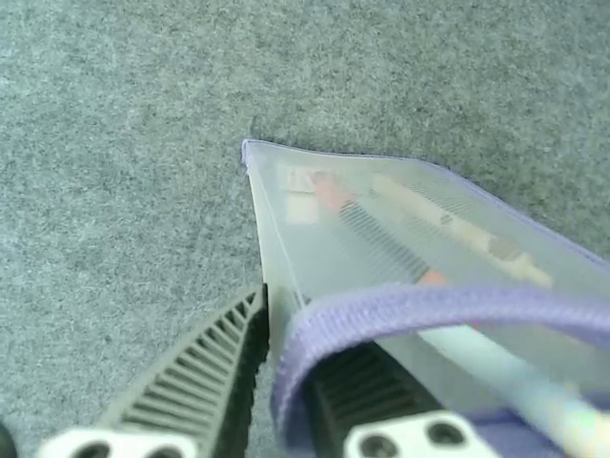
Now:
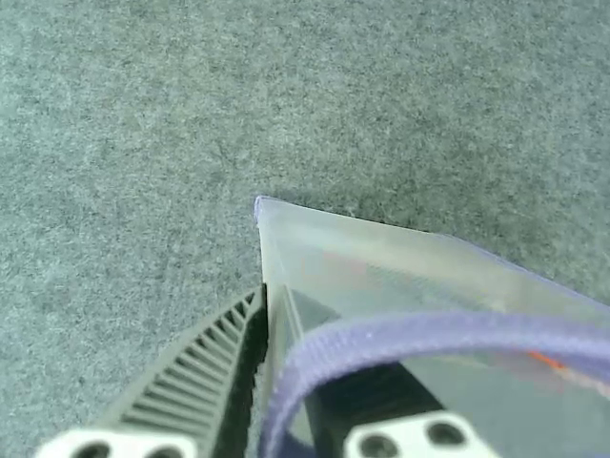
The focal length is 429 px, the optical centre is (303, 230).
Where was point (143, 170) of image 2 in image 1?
[182, 139]
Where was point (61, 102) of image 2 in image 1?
[106, 64]
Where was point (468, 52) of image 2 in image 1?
[517, 50]
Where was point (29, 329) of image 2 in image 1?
[60, 285]
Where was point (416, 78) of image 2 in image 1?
[462, 71]
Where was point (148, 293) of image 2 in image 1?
[178, 261]
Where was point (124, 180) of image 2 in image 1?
[162, 148]
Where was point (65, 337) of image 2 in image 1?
[94, 295]
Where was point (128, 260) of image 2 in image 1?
[161, 226]
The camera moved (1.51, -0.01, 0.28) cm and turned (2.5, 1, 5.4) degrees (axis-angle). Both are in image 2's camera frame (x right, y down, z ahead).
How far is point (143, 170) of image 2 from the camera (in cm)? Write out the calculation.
In image 1: (182, 139)
Lens distortion: small
With the camera's turn undone = (182, 139) rotated by (-2.5, -1, -5.4) degrees = (168, 170)
Shift in x = 168 - 143 = 25 px
Pixels from centre = 168 - 303 = -135 px
Depth = (focal length * move right - pixels from centre * move ahead) / shift = (429 * 1.51 - (-135) * 0.28) / 25 = (647.79 - (-37.8)) / 25 = 685.59 / 25 = 27.4 cm
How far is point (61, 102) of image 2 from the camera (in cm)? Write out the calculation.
In image 1: (106, 64)
Lens distortion: small
With the camera's turn undone = (106, 64) rotated by (-2.5, -1, -5.4) degrees = (86, 103)
Shift in x = 86 - 61 = 25 px
Pixels from centre = 86 - 303 = -217 px
Depth = (focal length * move right - pixels from centre * move ahead) / shift = (429 * 1.51 - (-217) * 0.28) / 25 = (647.79 - (-60.76)) / 25 = 708.55 / 25 = 28.3 cm
